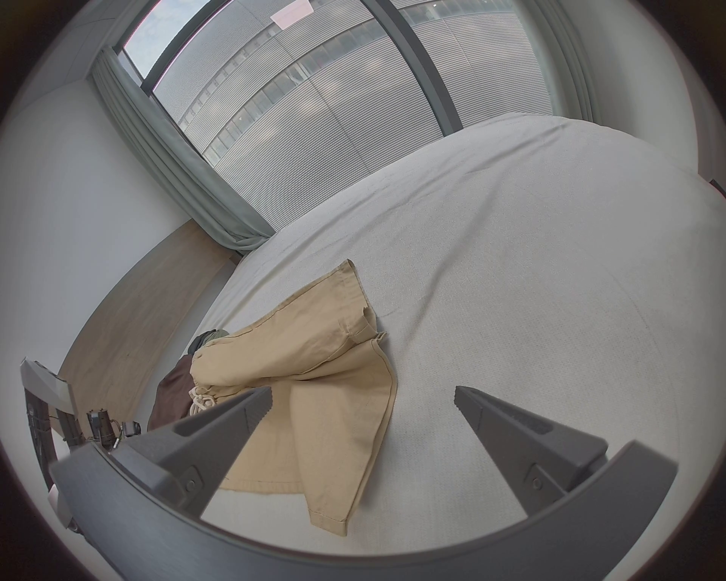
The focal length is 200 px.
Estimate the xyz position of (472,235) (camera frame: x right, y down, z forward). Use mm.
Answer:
(158, -80, 253)

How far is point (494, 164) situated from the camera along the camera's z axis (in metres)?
0.357

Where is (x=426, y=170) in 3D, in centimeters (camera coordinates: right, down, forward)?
(20.2, -38.2, 54.5)

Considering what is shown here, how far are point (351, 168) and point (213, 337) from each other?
1.132 metres

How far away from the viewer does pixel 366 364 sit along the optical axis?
0.192m

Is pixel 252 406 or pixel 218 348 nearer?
pixel 252 406

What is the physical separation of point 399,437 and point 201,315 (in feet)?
3.978

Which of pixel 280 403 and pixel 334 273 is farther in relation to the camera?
pixel 334 273

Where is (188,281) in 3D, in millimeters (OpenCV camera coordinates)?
(-1003, -54, 900)

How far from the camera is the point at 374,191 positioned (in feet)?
2.133

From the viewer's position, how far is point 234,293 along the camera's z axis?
77.2 centimetres

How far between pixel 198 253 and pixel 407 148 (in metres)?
1.446

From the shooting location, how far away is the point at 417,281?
25.4cm

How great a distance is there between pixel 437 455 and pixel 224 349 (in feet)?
1.473

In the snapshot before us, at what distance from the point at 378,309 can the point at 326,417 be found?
14.4 cm

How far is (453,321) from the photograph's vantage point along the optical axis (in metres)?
0.189

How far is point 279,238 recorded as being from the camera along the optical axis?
3.304 feet

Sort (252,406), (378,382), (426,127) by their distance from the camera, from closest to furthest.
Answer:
(252,406) < (378,382) < (426,127)

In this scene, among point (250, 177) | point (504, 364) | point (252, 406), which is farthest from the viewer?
point (250, 177)

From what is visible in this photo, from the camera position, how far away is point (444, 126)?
84.2 centimetres

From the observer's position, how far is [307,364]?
7.93 inches

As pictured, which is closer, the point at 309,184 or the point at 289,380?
the point at 289,380

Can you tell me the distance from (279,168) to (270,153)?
11.1 centimetres
